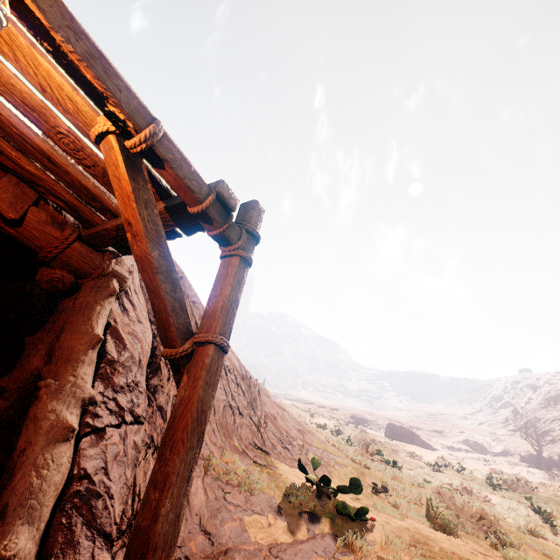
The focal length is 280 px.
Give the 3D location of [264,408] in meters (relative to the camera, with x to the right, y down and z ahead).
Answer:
(-0.38, 3.15, 6.88)

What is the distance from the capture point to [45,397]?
260 cm

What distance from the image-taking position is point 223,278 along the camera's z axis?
2.63 metres

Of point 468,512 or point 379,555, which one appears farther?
point 468,512

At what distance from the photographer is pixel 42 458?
2312mm

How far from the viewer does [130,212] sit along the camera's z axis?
2.07 metres

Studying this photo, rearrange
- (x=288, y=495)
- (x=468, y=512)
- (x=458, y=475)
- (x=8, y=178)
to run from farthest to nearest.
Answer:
(x=458, y=475) → (x=468, y=512) → (x=288, y=495) → (x=8, y=178)

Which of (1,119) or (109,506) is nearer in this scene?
(1,119)

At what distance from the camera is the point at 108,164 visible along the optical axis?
2053mm

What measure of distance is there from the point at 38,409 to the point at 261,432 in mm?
4461

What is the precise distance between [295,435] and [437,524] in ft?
10.6

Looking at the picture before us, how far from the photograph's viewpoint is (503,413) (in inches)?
2480

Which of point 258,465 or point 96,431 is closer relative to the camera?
point 96,431

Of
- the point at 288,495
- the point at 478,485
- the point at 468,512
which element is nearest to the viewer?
the point at 288,495

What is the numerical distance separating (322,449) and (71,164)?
25.4ft

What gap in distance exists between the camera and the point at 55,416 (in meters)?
2.54

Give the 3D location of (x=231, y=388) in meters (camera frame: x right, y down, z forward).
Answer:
(-1.07, 2.38, 6.17)

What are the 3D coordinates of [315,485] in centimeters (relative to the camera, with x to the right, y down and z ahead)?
(55, 319, 436)

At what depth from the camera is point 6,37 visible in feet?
6.30

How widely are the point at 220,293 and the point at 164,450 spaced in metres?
1.26

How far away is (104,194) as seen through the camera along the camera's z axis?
124 inches

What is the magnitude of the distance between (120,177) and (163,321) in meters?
1.13

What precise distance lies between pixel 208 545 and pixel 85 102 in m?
4.39
